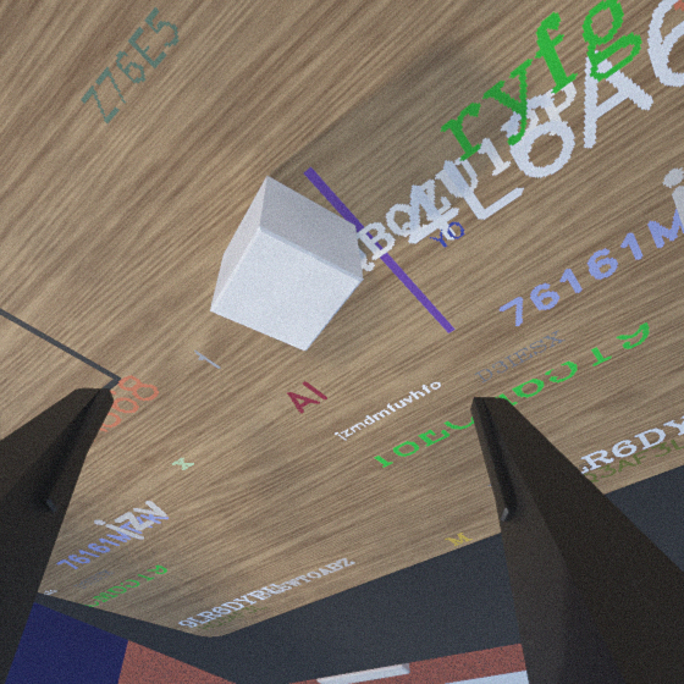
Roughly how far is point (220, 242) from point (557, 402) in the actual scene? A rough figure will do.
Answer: Roughly 16 centimeters.
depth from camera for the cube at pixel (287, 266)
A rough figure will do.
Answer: Roughly 12 centimeters.
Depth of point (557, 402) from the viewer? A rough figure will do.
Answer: Roughly 22 centimeters.
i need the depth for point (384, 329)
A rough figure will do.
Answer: Roughly 18 centimeters.
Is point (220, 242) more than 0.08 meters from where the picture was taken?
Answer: Yes.
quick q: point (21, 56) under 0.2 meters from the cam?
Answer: Yes.
